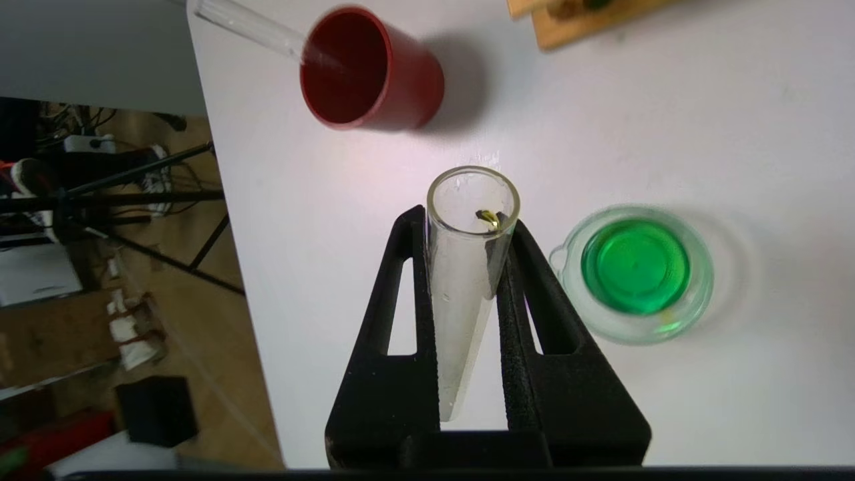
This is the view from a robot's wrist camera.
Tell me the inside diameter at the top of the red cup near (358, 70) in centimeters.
7.6 centimeters

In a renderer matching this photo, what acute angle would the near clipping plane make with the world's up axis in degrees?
60°

